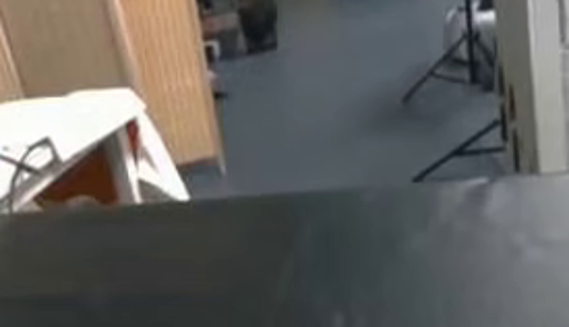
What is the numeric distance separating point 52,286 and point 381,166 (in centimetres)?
226.4

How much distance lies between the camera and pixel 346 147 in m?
3.08

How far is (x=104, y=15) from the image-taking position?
2290 millimetres

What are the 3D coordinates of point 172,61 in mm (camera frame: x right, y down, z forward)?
(-456, -408, 2730)

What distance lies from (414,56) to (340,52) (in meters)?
0.61

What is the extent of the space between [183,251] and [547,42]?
89.3 cm

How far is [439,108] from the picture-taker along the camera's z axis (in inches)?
129.80

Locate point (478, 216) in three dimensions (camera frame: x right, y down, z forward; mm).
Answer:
(163, 46, 604)

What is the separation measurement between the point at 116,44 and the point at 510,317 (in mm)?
2046

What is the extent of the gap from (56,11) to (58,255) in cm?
185.5

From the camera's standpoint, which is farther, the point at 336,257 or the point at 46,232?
the point at 46,232

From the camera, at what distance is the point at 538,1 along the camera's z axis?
49.49 inches

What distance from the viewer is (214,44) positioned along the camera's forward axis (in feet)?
17.23

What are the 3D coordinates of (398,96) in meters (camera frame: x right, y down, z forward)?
(0.559, -0.333, 3.576)

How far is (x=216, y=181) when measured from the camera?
9.848 ft

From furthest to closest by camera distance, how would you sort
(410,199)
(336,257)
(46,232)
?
1. (46,232)
2. (410,199)
3. (336,257)

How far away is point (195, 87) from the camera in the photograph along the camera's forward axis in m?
2.85

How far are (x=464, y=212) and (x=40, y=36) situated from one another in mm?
2129

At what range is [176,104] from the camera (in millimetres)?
2856

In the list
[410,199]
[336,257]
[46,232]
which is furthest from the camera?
[46,232]

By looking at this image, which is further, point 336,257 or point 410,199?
point 410,199

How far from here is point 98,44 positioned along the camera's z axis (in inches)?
92.27
